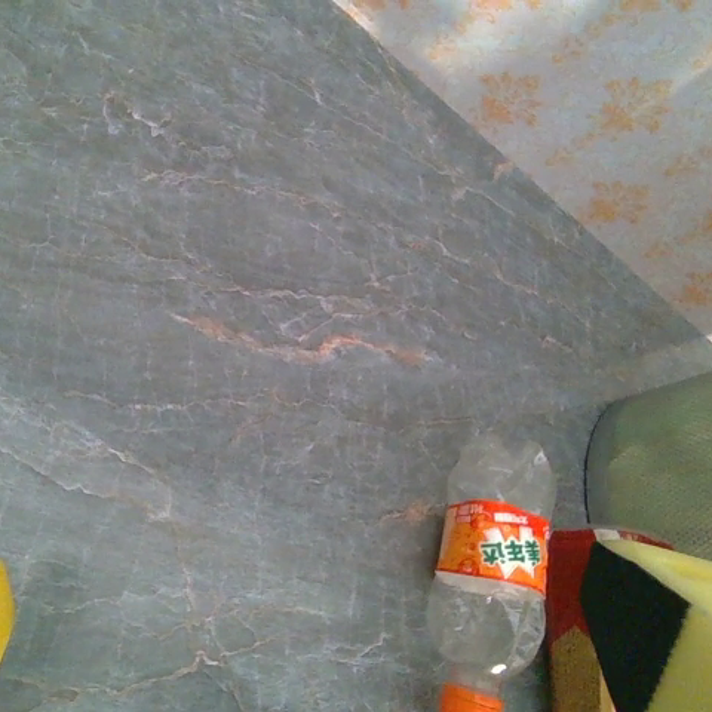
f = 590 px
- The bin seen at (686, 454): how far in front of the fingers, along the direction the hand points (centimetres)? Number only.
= 25.5
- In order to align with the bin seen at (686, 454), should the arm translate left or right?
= right
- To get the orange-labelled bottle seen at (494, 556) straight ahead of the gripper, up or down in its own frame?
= down
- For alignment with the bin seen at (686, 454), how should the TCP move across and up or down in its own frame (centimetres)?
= right by 26.2 and down by 15.5
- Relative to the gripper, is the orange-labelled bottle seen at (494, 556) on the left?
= No
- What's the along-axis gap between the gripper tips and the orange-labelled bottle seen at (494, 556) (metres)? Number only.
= 0.163
